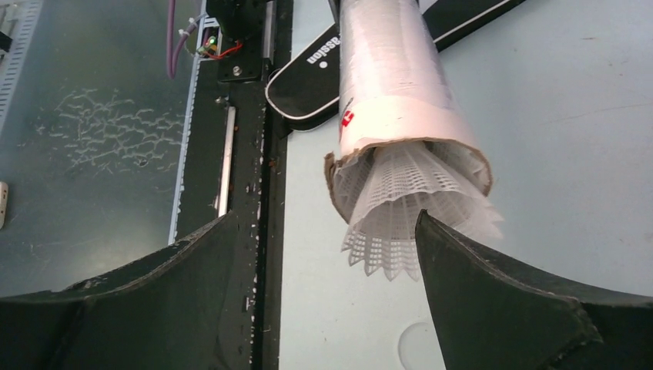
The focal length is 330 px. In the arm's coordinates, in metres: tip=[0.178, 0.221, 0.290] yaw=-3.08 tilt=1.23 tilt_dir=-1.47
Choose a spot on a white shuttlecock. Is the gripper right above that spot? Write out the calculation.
White shuttlecock: pixel (400, 216)
Spot straight below the gripper: (354, 272)
Error right in the image ≈ 0.034 m
Error up in the image ≈ 0.006 m
Image right, in the arm's axes = (cos(yaw), sin(yaw)) = (cos(-3.08), sin(-3.08)) = (-0.998, -0.062)
Image up, in the arm's axes = (-sin(yaw), cos(yaw)) = (0.062, -0.998)
Move = error right * image right + error up * image up = 0.034 * (-0.998, -0.062) + 0.006 * (0.062, -0.998) = (-0.034, -0.008) m
Goal = tip + move = (0.178, 0.221) + (-0.034, -0.008) = (0.144, 0.213) m
Distance to move = sqrt((-0.034)^2 + (-0.008)^2) = 0.035 m
Lined up (within 0.02 m)? 0.035 >= 0.02, so no
